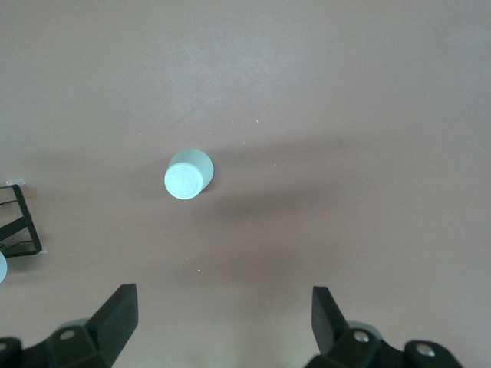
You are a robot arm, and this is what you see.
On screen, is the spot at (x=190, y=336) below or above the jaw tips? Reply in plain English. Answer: In the image, the spot at (x=190, y=336) is below the jaw tips.
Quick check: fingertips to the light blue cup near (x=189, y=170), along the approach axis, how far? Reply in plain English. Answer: Around 27.2 centimetres to go.
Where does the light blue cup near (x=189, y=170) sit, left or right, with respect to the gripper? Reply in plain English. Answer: Left, as far as I can tell.
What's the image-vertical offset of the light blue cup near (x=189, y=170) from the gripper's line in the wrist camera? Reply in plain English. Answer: Approximately 5.0 centimetres up.
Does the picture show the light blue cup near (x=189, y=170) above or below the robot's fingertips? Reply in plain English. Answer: The light blue cup near (x=189, y=170) appears above the robot's fingertips in the picture.
